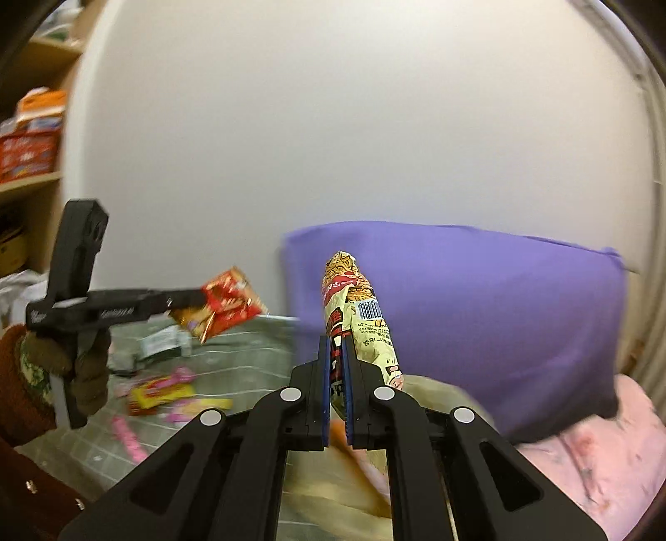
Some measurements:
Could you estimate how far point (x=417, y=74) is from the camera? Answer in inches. 14.6 in
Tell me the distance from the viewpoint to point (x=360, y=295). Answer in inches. 5.8 in
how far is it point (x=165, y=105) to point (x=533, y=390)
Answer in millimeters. 1035 mm
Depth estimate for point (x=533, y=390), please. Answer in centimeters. 42.8 cm
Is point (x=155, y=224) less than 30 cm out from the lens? no
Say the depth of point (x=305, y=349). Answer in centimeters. 42.5 cm
